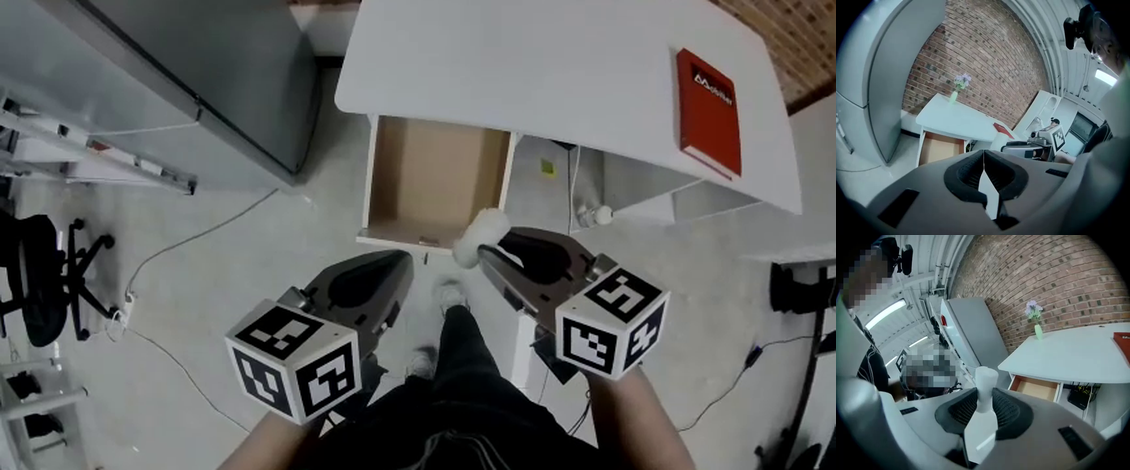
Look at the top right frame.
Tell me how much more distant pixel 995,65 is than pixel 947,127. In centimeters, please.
~50.3 cm
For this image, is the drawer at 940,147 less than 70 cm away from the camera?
Yep
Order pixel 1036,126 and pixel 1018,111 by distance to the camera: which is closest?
Pixel 1018,111
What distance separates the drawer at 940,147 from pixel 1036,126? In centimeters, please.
~253.8 cm
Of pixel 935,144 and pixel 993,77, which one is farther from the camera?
Pixel 993,77
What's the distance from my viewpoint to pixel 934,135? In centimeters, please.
~41.5 cm
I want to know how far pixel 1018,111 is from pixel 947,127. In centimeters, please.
~163.4 cm
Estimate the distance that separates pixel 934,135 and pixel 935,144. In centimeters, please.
~9.7 cm
